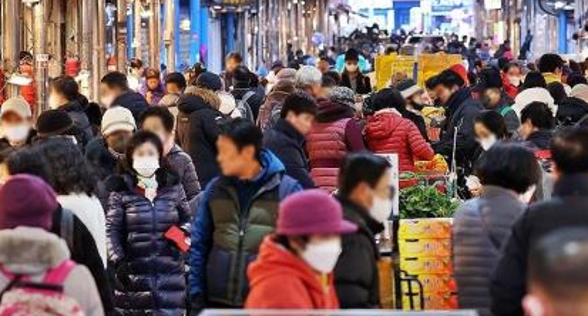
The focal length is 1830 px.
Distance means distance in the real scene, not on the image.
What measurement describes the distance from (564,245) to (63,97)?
10.4 m

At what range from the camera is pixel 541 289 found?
12.4 feet

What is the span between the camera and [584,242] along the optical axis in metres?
3.77

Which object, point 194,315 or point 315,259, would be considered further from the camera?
point 194,315

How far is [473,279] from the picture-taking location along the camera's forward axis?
7.92m

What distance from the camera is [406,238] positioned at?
381 inches

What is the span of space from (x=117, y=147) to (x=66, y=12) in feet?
53.3

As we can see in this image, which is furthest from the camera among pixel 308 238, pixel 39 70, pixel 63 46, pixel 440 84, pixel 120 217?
pixel 63 46

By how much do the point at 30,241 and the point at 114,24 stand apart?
22.8 meters

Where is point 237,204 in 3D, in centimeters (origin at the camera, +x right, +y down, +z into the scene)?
(-25, 21, 820)

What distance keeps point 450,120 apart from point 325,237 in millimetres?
10183

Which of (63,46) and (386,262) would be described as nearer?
(386,262)

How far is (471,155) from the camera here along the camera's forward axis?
14.8m

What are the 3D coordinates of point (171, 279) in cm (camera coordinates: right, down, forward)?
(-67, 67, 1005)

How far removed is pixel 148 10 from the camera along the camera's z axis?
111ft

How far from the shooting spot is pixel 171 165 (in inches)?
407

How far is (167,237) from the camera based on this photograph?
9.91m

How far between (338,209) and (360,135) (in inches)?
239

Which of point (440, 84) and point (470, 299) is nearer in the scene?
point (470, 299)

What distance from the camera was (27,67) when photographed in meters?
20.2

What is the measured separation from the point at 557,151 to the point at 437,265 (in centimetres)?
257

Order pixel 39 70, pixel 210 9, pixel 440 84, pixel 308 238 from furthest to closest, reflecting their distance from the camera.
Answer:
1. pixel 210 9
2. pixel 39 70
3. pixel 440 84
4. pixel 308 238

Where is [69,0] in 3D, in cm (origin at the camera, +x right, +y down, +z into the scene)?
(-333, -233, 2713)
